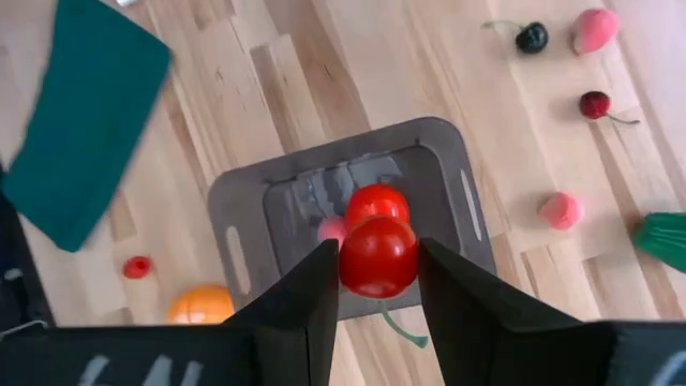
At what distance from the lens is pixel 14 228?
0.390m

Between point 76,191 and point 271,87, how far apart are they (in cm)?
23.9

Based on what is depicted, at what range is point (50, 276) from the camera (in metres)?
0.383

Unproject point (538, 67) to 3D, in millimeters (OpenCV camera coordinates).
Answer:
(169, -114, 309)

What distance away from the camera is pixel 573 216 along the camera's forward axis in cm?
28.6

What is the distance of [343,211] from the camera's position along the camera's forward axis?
0.336 meters

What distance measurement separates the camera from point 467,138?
1.047 ft

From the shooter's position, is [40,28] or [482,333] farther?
[40,28]

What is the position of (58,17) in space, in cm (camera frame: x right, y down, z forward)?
(-30.1, -18.2, 35.5)

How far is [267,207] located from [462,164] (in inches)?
7.57

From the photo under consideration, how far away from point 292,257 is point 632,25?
0.369 metres

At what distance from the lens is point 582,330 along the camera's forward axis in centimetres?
4.0

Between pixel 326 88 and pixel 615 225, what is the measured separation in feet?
0.949

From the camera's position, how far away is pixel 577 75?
30.4cm

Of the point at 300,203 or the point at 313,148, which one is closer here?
the point at 313,148

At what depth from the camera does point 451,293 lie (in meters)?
0.077

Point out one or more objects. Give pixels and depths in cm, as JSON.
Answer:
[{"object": "small red round fruit", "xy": [377, 257], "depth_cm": 9.7}, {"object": "red ball", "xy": [374, 201], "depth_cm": 28.7}]

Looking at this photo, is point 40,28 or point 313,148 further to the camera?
point 40,28
